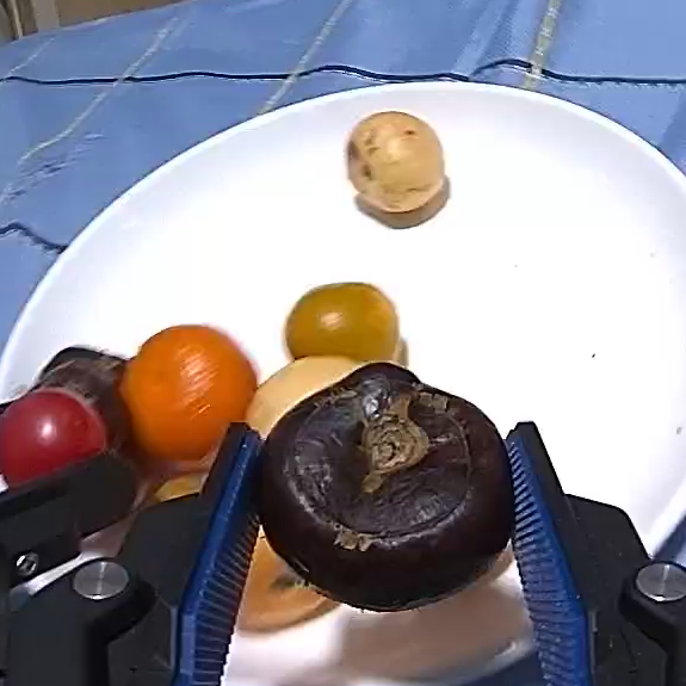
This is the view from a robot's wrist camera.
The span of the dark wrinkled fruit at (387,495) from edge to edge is 3.9 centimeters.
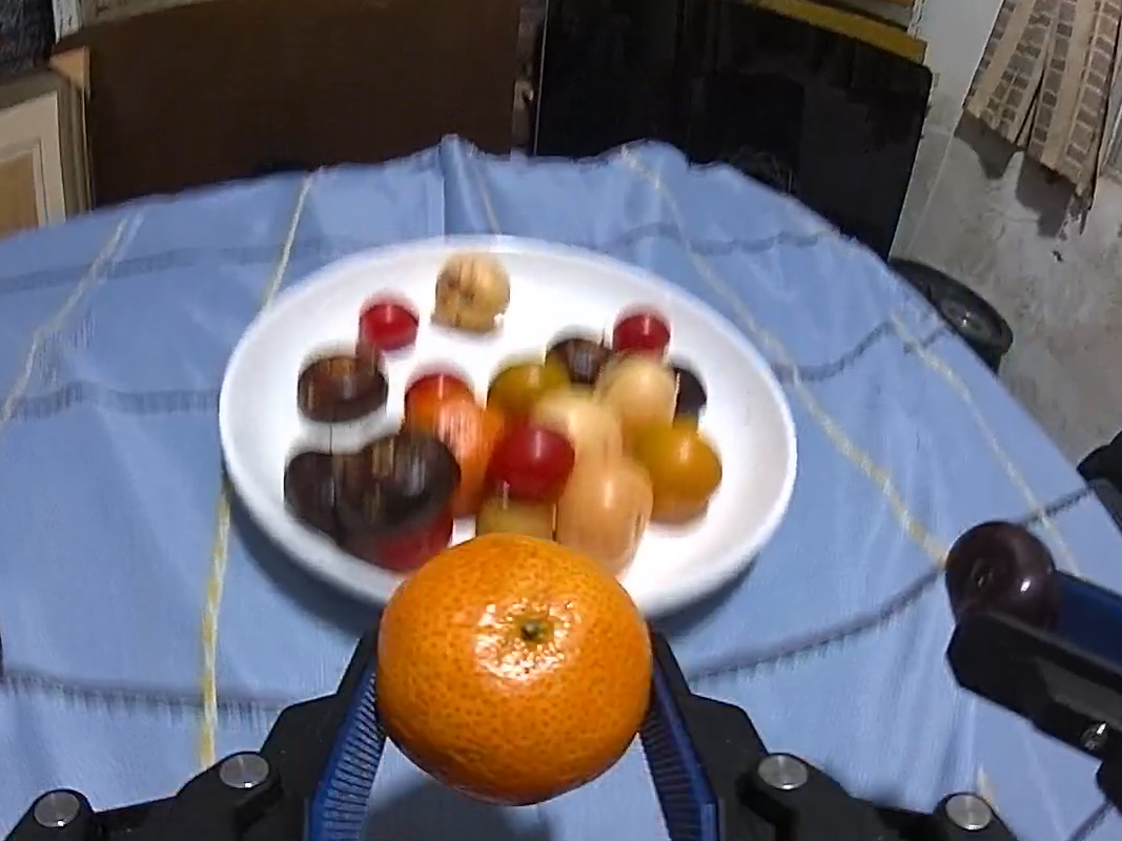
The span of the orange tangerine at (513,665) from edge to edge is 4.3 centimeters.
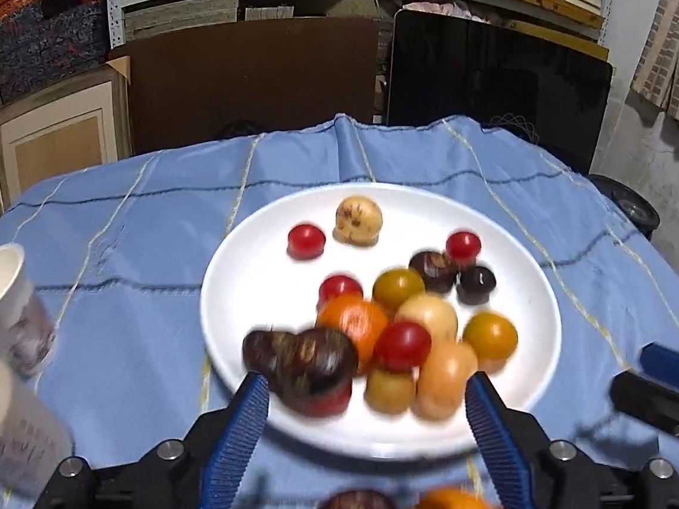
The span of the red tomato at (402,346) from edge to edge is 2.7 centimeters.
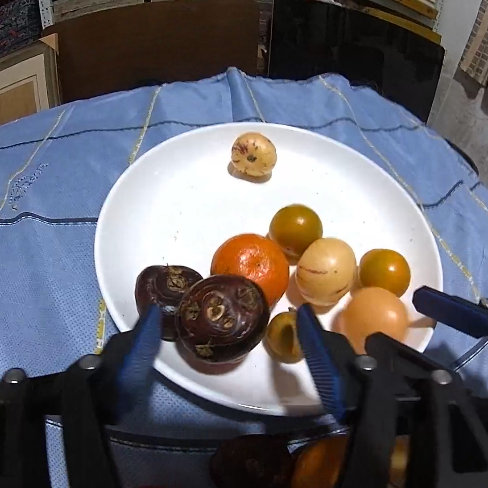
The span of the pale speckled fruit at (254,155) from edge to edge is 4.0 centimeters.
